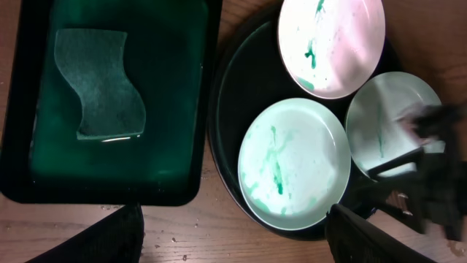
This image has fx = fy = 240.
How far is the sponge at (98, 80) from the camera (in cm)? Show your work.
Physical span ≈ 12.6 cm
Endpoints: (86, 28), (113, 137)
Span in pixels = sqrt((113 - 86)^2 + (137 - 28)^2) = 112 px
Depth = focal length * physical span / span in pixels = 240 * 12.6 / 112 = 27.0 cm
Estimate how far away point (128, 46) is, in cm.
27.8
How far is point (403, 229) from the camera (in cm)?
44.1
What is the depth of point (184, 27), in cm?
29.9
